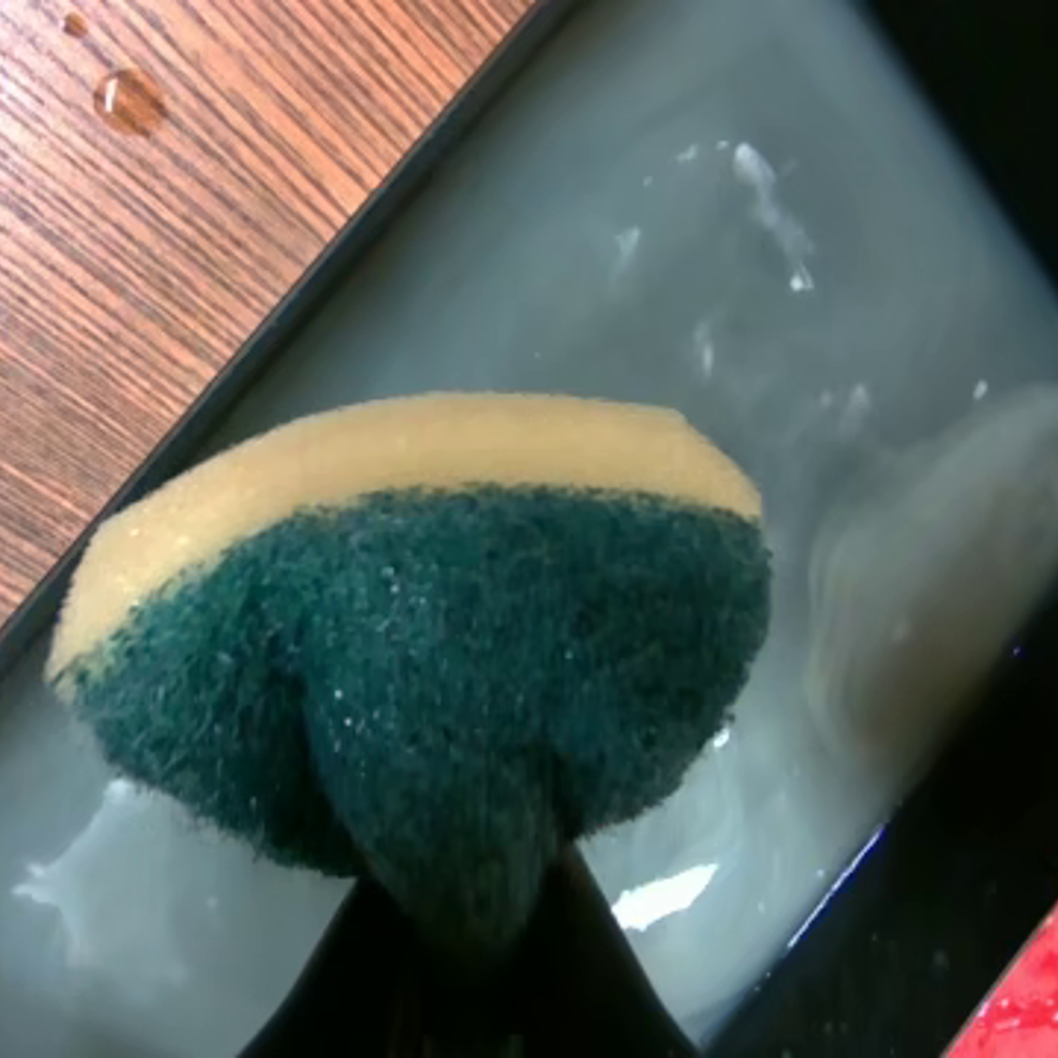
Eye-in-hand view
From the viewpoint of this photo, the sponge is 2.8 inches away.
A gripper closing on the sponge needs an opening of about 1.9 inches.
